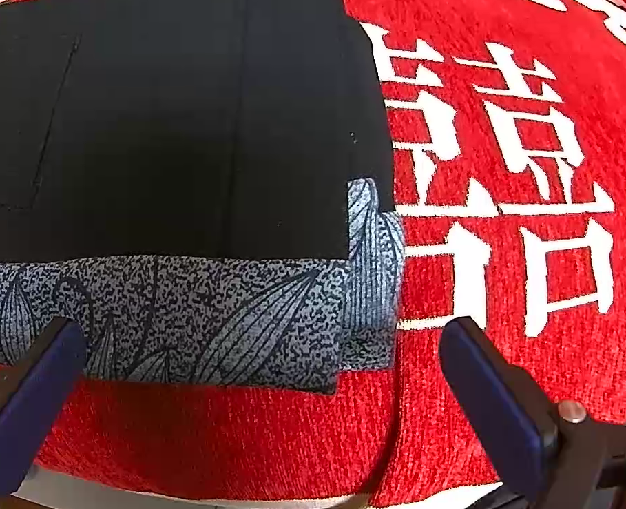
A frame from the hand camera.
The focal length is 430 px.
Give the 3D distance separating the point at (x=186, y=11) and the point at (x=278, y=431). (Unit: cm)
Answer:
19.9 cm.
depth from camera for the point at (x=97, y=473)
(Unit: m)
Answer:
0.205 m.
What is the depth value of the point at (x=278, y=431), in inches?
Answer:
7.7 in.
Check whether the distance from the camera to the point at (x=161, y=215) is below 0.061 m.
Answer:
No.
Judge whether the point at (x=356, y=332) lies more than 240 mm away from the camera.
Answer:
No.
